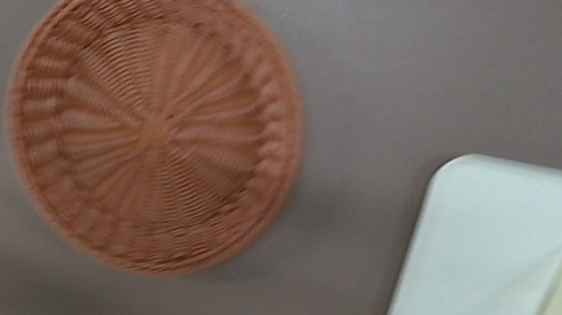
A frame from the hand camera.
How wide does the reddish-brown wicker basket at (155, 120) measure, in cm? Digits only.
29.1
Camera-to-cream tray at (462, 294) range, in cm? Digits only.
56.1
